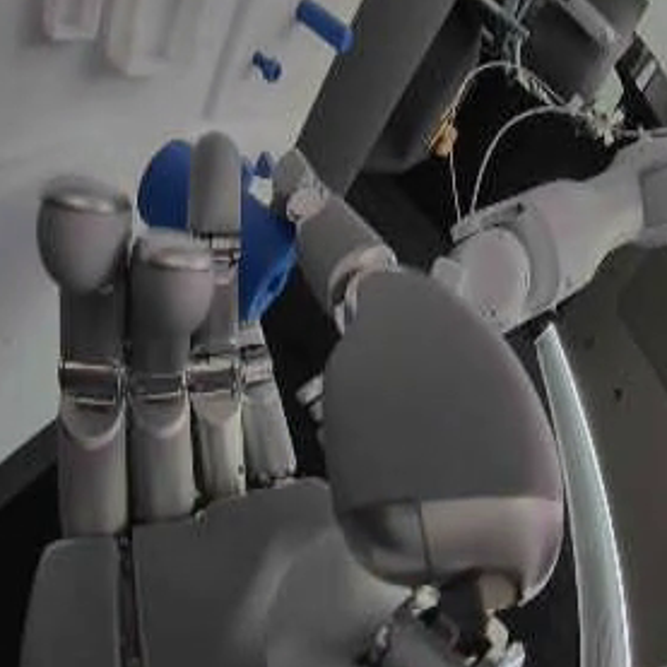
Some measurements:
the spot at pixel (34,388) → the spot at pixel (458,58) length (cm) = 150
lens-to-spot at pixel (388,46) distance (cm) = 38
depth at the spot at pixel (458,58) (cm) = 109
